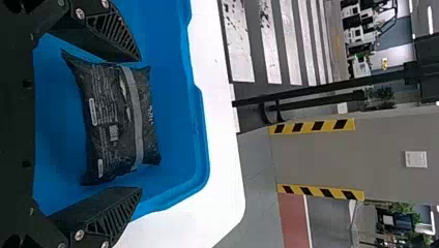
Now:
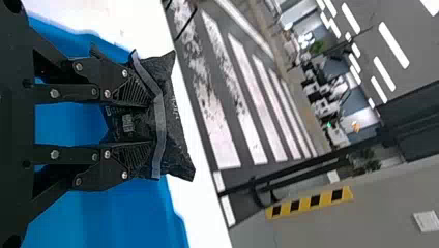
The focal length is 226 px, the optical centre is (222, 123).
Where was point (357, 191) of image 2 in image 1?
[360, 124]
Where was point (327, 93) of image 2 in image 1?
[368, 19]
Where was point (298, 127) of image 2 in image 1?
[322, 53]
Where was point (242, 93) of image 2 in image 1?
[271, 4]
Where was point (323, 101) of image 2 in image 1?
[359, 29]
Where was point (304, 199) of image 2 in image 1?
[308, 123]
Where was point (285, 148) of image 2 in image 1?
[302, 72]
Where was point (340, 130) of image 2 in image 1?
[366, 64]
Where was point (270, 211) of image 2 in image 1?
[273, 128]
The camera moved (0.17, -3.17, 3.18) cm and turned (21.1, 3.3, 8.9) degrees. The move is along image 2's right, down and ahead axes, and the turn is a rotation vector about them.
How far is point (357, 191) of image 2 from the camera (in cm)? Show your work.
In image 1: (360, 124)
Lens distortion: small
With the camera's turn undone = (360, 124) rotated by (-21.1, -3.3, -8.9) degrees = (354, 188)
Shift in x = 354 - 357 = -3 px, too small to triangulate
Depth ~ 179.1 cm
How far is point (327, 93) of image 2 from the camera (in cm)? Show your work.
In image 1: (368, 19)
Lens distortion: small
With the camera's turn undone = (368, 19) rotated by (-21.1, -3.3, -8.9) degrees = (327, 93)
Shift in x = 327 - 327 = 0 px, too small to triangulate
Depth ~ 737.5 cm
